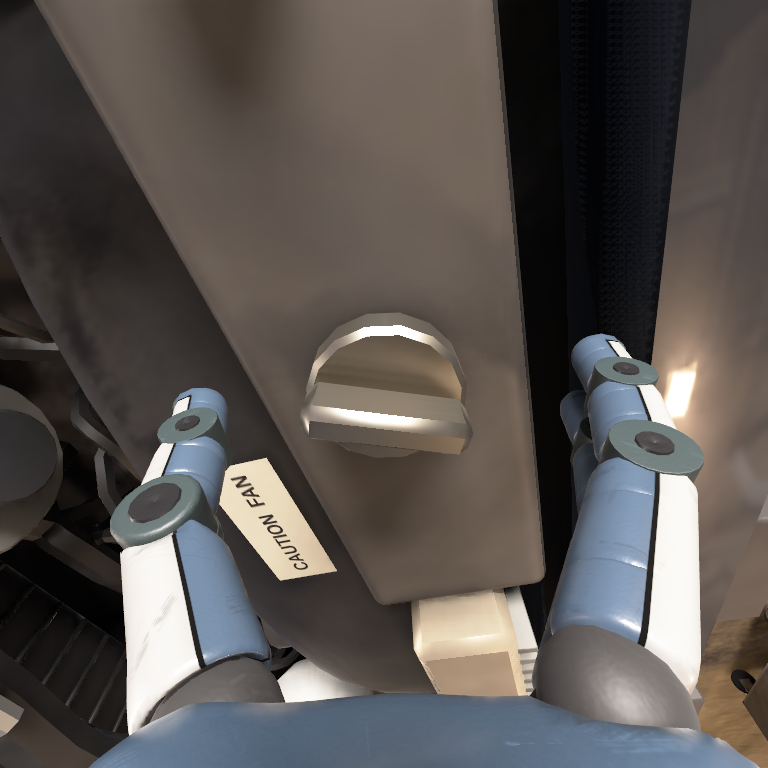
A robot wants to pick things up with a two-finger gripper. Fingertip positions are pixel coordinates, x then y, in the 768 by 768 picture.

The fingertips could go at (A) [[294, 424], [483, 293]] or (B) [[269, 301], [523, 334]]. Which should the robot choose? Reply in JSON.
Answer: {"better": "A", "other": "slips"}

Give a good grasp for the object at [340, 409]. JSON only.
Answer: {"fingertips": [[269, 359], [499, 392]]}

